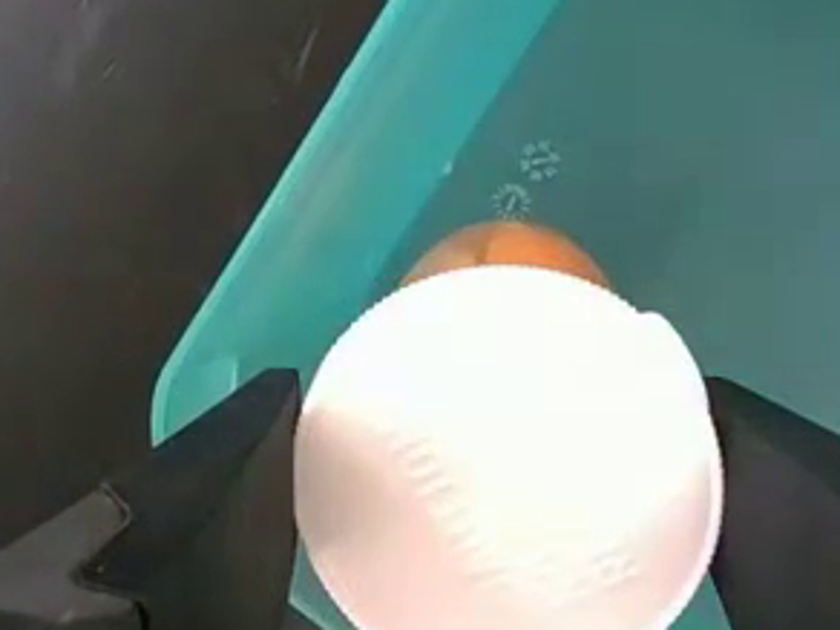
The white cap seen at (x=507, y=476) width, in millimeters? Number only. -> 43
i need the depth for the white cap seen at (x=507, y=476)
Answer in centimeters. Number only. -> 9
